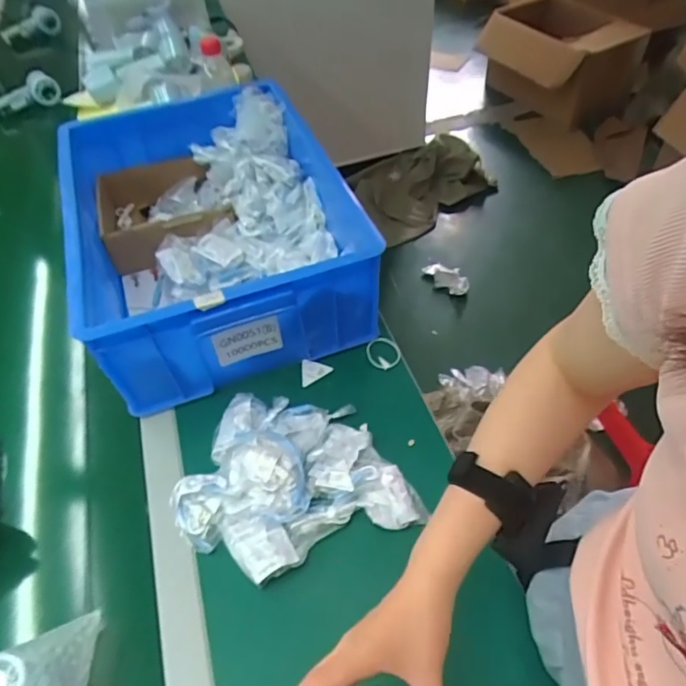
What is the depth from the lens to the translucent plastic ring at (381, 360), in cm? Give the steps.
Edge pixels: (366, 353), (401, 353)
Physical size across the view: about 4.7 cm
Apparent size = 401 - 366 = 35 px
Focal length: about 530 px
Depth = focal length * physical size / apparent size = 530 * 4.7 / 35 = 71.2 cm
